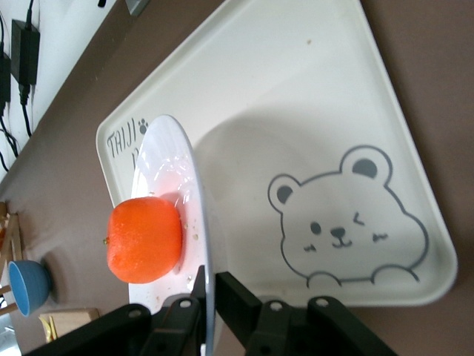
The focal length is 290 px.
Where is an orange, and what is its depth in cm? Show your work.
Location: (144, 241)
Endpoints: (143, 197), (143, 282)
Size in pixels = 282 - 197 = 85 px
Real size ≈ 6.3 cm
Distance = focal length × real size / size in pixels = 290 × 6.3 / 85 = 21.5 cm
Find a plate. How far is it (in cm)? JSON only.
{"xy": [167, 174], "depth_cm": 22.4}
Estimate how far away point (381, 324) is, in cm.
21.8
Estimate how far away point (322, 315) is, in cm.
10.3
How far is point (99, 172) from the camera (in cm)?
45.4
